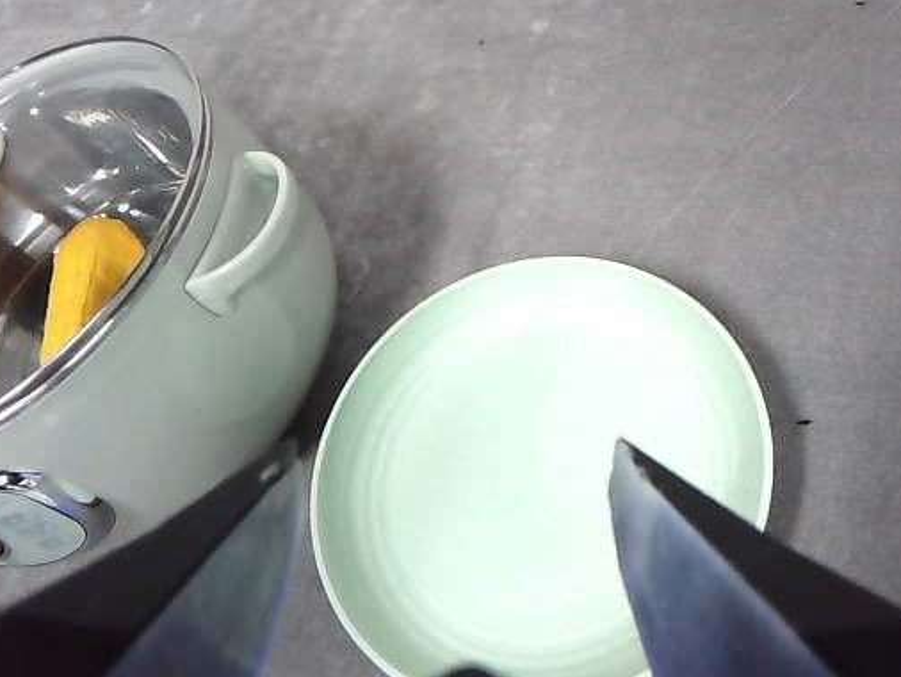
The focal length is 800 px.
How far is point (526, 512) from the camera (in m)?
0.345
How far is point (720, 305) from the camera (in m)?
0.366
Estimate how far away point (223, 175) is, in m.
0.344
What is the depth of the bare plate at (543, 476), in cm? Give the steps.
Actual span ~ 19.7 cm
Edge pixels: (390, 675), (676, 288)
Span in pixels = sqrt((676 - 390)**2 + (675 - 288)**2) = 481 px
Depth = focal length * actual span / span in pixels = 800 * 19.7 / 481 = 32.8 cm
